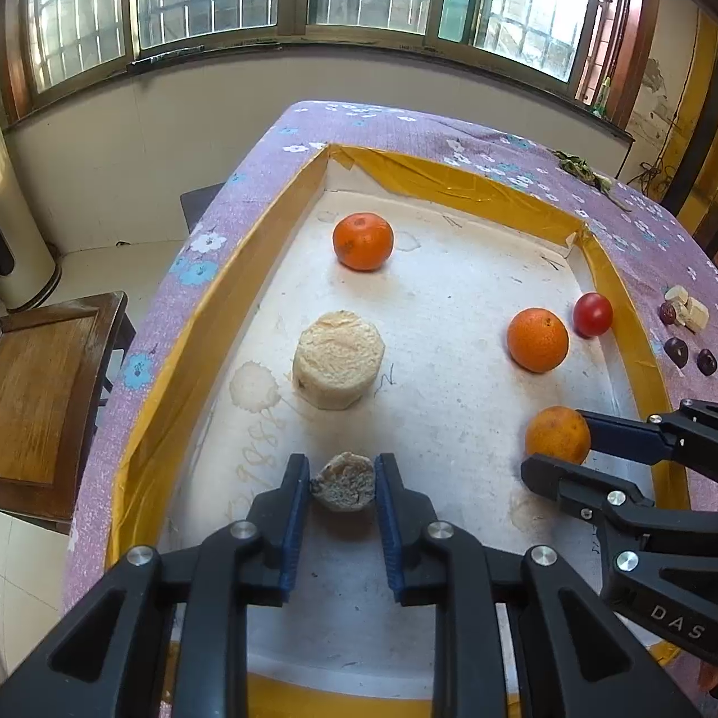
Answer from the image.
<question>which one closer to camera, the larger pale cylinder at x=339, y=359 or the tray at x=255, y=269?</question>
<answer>larger pale cylinder</answer>
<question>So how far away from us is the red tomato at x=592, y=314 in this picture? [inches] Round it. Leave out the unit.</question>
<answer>7</answer>
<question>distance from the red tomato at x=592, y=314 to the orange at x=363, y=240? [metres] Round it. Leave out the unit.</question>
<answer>0.15</answer>
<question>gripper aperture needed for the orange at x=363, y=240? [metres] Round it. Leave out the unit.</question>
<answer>0.03</answer>
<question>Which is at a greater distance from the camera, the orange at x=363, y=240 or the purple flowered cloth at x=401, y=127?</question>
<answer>purple flowered cloth</answer>
